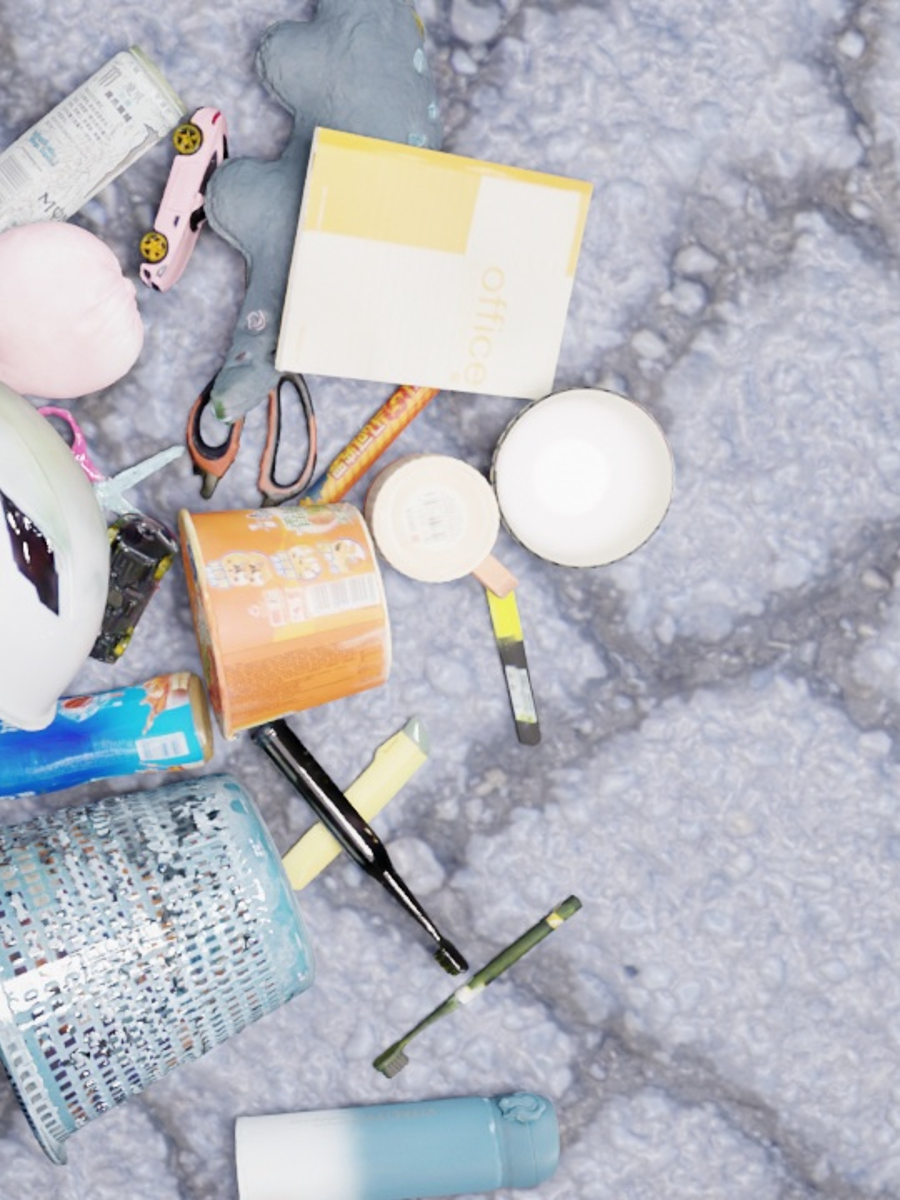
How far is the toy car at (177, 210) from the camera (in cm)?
99.4
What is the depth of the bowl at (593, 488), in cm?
100.2
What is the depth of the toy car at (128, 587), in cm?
102.8
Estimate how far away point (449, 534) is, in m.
0.945
